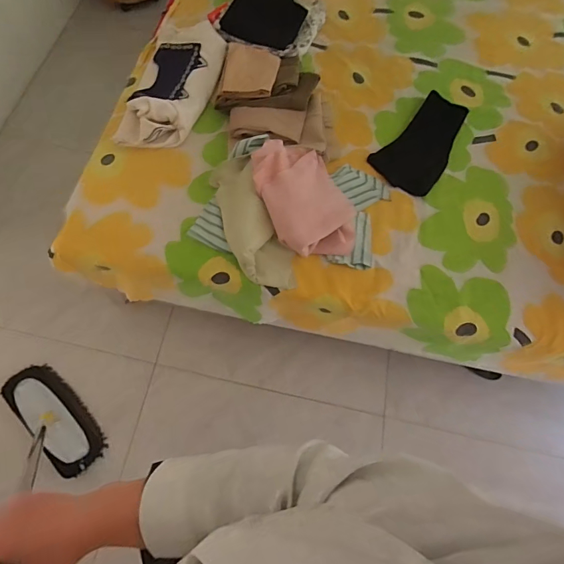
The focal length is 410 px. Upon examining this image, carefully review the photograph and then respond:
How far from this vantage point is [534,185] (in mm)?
1242

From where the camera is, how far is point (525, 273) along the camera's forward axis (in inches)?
42.65

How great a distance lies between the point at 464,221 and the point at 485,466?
96.4 centimetres

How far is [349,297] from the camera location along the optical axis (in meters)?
1.042

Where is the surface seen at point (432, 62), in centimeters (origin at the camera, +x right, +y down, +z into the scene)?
(53.7, -79.2, 144.9)

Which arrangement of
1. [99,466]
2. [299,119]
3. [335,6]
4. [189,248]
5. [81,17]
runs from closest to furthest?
[189,248]
[299,119]
[99,466]
[335,6]
[81,17]

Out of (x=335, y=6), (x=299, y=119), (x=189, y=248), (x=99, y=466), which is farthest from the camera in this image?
(x=335, y=6)

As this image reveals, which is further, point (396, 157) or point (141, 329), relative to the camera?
point (141, 329)

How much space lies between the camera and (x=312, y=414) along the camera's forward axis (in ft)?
4.817

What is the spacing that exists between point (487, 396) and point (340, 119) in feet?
3.629

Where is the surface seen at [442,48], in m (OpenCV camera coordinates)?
(0.589, -0.863, 1.483)

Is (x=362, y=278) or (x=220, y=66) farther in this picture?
(x=220, y=66)

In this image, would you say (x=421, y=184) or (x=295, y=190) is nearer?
(x=295, y=190)

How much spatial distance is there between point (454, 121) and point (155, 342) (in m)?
1.219

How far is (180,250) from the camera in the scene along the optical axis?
1.027 metres

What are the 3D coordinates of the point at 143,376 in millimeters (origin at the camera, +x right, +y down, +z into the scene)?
(-493, 332, 1444)

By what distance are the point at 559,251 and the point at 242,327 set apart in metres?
0.993

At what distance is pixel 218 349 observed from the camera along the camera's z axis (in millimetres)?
1498

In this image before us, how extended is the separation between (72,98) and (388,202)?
1714 millimetres

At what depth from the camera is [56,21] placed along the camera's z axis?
181.7 centimetres

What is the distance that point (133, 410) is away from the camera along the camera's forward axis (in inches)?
55.50

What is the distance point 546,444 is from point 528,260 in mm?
837

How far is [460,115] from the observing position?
1245 millimetres
